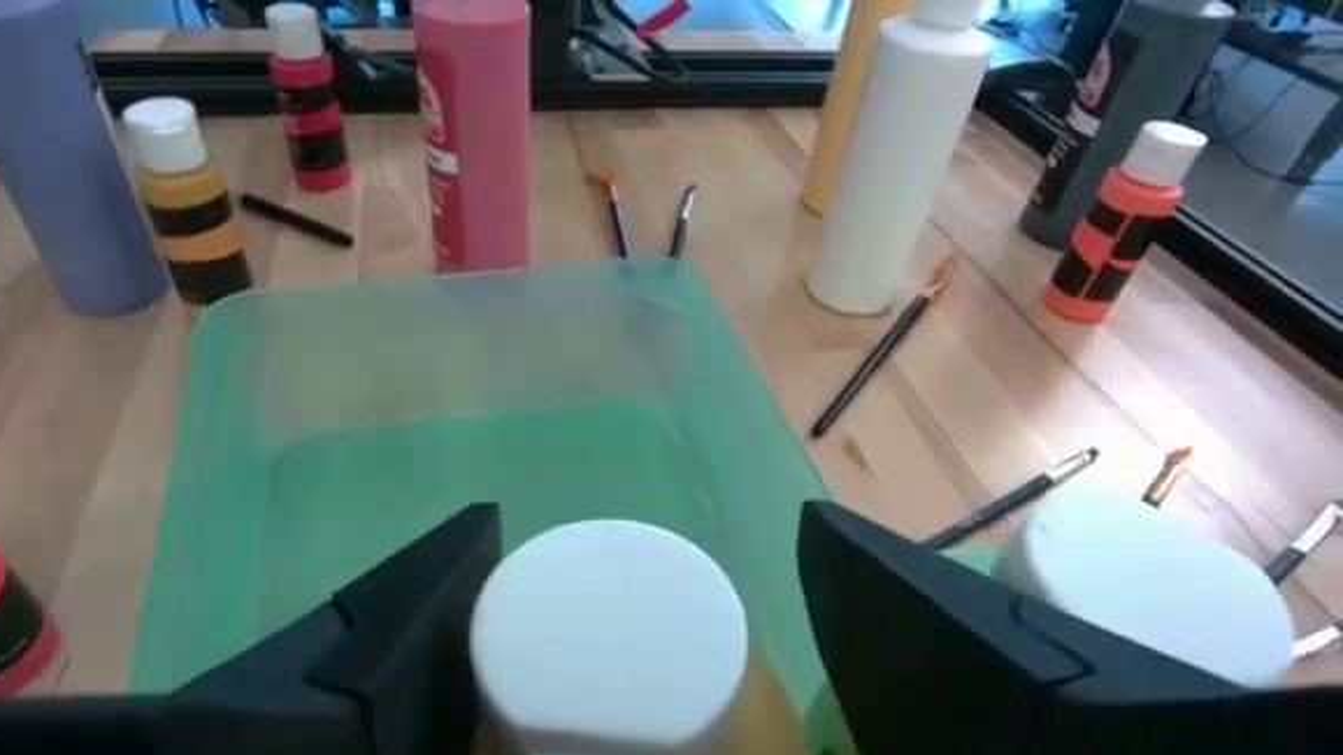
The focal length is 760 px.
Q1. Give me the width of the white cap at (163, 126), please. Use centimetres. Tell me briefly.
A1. A gripper closing on the white cap at (163, 126) needs an opening of about 2.5 cm.

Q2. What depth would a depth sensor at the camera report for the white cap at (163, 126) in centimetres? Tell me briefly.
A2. Looking through the camera, the white cap at (163, 126) is about 30.2 cm away.

